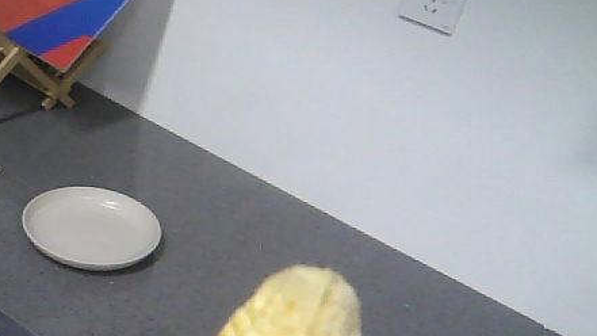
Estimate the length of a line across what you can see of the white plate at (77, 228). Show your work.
True span ≈ 19.5 cm
Endpoints: (23, 228), (160, 228)
Span in the image = 160 - 23 = 137 px
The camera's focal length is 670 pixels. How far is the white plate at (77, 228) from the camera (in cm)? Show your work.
Distance = focal length · true span / span in the image = 670 · 19.5 / 137 = 95.4 cm
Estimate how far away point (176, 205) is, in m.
1.116
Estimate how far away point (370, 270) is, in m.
1.096
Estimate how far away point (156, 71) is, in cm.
130.5
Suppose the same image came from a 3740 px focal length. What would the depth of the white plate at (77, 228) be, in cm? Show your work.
Distance = focal length · true span / span in the image = 3740 · 19.5 / 137 = 532.3 cm
